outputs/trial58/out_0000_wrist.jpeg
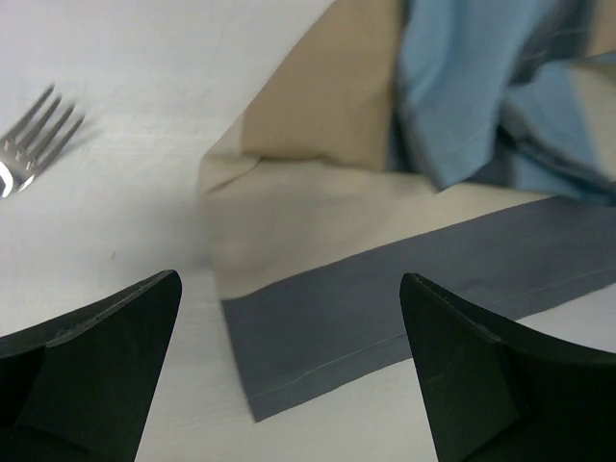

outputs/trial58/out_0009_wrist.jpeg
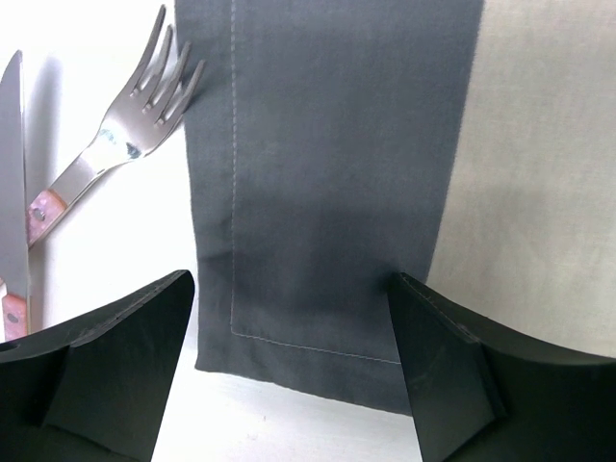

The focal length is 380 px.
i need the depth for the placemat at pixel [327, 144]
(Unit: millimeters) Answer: 134 mm
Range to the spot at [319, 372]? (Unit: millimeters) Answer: 176 mm
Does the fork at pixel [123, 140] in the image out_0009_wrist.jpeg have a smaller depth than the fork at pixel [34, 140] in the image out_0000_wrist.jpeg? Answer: yes
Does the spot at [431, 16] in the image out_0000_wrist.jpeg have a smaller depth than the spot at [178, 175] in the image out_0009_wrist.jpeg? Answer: no
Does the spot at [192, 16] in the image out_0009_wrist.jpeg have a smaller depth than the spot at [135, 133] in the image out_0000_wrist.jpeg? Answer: yes
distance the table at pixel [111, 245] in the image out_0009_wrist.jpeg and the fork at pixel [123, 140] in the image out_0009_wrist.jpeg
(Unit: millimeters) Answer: 52 mm
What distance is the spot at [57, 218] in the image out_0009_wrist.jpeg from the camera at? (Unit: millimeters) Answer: 171 mm
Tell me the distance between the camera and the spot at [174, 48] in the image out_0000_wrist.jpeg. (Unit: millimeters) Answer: 211 mm
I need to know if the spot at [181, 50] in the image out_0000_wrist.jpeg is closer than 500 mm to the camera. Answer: yes
